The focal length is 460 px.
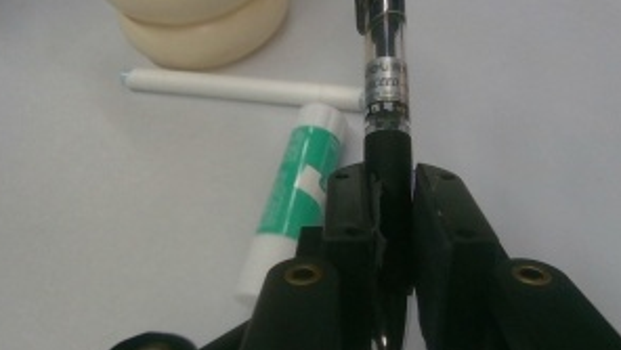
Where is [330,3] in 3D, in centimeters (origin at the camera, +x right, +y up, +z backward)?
(1.3, 11.2, -29.6)

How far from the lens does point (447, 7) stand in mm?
281

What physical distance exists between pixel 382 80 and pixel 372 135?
0.013 meters

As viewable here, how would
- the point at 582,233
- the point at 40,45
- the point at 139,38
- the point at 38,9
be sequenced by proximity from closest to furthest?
the point at 582,233
the point at 139,38
the point at 40,45
the point at 38,9

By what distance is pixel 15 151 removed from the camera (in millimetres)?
261

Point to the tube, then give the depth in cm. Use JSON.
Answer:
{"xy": [294, 189], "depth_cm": 19.4}

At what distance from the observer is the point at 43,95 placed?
0.284 meters

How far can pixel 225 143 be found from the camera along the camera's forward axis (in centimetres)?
24.4

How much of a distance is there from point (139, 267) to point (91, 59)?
154 mm

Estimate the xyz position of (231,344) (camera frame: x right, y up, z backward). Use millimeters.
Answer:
(-12, -25, -68)

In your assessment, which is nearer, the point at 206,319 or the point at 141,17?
the point at 206,319

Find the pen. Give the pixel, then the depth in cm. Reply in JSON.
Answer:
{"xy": [380, 45], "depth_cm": 11.0}

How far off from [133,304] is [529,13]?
0.883 ft

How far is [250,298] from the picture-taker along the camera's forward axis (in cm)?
17.5

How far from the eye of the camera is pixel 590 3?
267 millimetres

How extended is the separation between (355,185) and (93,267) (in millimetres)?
165

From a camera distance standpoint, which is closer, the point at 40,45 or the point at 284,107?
the point at 284,107

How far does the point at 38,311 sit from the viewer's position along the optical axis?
0.678 ft

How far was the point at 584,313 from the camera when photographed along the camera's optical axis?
59mm
